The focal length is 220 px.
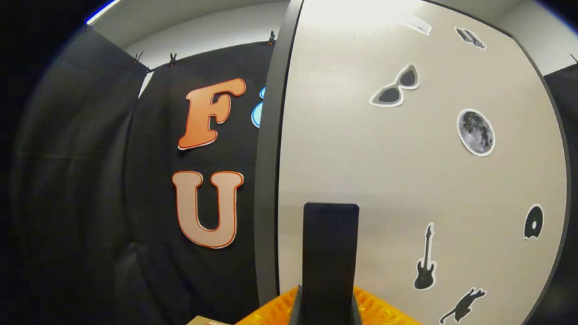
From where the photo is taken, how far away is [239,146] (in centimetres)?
78.1

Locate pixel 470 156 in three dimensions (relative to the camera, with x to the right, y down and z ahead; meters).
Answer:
(0.145, -0.013, 0.135)

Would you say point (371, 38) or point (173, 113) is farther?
point (173, 113)

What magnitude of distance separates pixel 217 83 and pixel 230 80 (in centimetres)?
6.8

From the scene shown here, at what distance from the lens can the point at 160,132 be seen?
2.910 feet

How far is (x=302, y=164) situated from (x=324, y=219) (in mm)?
53

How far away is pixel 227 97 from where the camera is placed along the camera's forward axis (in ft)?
2.767

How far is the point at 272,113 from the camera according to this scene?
16.5cm

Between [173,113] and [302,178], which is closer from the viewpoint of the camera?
[302,178]

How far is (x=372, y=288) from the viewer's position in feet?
0.424

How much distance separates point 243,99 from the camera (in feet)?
2.697

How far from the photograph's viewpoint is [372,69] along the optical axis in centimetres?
16.1

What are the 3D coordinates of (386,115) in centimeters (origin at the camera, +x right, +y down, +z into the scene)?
(7.1, -4.4, 15.2)

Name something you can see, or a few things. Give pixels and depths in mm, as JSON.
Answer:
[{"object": "dark upright handle", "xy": [330, 268], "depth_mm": 108}, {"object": "pale cabinet door", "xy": [401, 168], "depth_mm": 143}]

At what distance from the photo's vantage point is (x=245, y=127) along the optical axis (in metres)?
0.791

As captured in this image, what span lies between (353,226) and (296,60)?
15.8 centimetres

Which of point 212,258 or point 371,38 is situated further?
point 212,258

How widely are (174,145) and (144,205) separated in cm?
32.8
